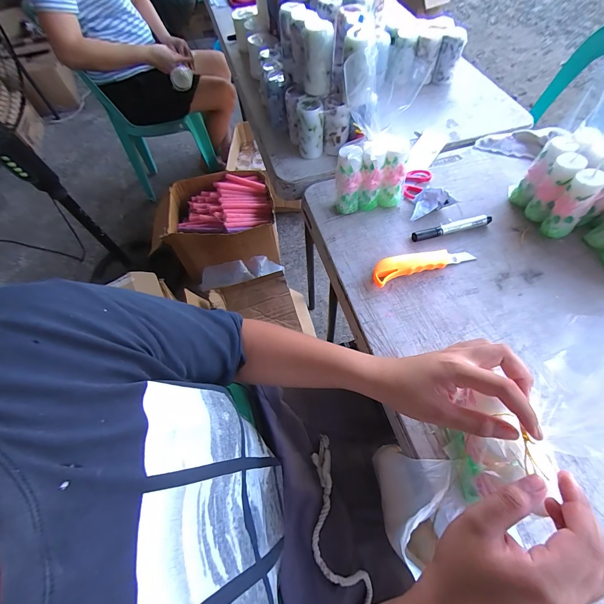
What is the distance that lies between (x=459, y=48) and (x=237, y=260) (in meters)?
0.915

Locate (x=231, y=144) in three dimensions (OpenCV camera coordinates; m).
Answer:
(-0.367, -0.821, 1.542)

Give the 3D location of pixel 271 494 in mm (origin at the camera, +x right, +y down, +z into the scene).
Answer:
(-36, 225, 347)

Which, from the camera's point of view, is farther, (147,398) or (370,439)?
(370,439)

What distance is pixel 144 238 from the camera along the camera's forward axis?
1.385 meters

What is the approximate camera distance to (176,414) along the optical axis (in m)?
0.238

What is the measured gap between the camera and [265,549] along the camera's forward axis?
27.6 cm

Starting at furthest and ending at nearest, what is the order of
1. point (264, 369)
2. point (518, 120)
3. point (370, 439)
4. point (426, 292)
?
point (518, 120) → point (370, 439) → point (426, 292) → point (264, 369)

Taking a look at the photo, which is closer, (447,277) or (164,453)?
(164,453)

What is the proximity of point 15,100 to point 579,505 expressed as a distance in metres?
2.541

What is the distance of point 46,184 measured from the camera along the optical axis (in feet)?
2.781

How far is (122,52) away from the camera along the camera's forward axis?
93.9 centimetres

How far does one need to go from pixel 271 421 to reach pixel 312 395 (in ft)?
0.367

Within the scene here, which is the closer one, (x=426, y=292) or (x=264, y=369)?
(x=264, y=369)

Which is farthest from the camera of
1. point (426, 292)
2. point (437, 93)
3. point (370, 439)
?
point (437, 93)

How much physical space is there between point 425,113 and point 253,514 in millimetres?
833

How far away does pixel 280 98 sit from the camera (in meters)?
0.604

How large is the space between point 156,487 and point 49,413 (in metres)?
0.083

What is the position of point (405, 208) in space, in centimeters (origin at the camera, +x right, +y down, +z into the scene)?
(18.7, -17.0, 53.7)

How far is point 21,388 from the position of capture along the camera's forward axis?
0.549 ft

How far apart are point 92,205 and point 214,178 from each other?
2.426ft

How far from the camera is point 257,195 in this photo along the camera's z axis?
122.4 centimetres

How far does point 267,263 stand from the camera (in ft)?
4.112
